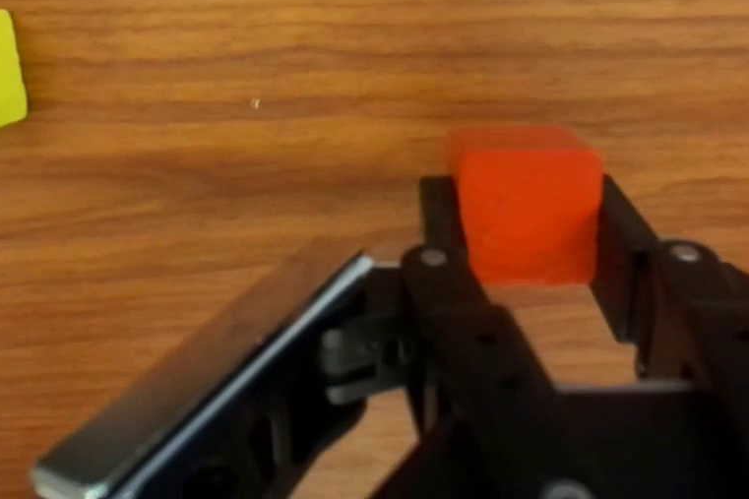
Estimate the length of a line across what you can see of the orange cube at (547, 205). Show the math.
Actual size: about 3.0 cm
Opposite edges: (459, 205), (600, 205)
Size in the image = 600 - 459 = 141 px
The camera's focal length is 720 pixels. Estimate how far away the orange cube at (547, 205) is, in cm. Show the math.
Distance = focal length * actual size / size in the image = 720 * 3.0 / 141 = 15.3 cm
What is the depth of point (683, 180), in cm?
20.6
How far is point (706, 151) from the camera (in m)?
0.204
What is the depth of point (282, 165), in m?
0.203
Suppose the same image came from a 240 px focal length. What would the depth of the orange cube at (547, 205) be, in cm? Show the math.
Distance = focal length * actual size / size in the image = 240 * 3.0 / 141 = 5.1 cm
